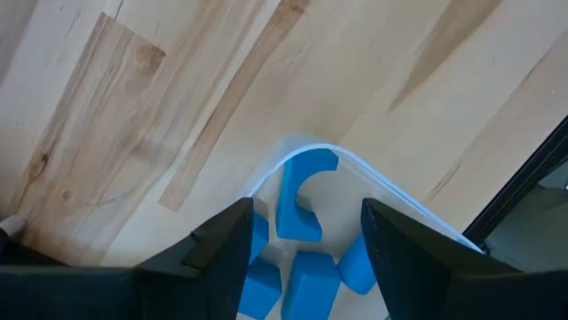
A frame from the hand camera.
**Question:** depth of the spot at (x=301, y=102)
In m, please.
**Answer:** 0.204 m.

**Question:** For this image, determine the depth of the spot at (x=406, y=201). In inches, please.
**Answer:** 9.2 in.

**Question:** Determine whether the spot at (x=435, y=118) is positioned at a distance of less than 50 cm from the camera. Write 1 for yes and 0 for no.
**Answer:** 1

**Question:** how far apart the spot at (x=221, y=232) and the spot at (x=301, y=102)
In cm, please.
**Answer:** Approximately 14.5 cm.

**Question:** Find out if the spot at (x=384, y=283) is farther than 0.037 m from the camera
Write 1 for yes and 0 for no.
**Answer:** 1

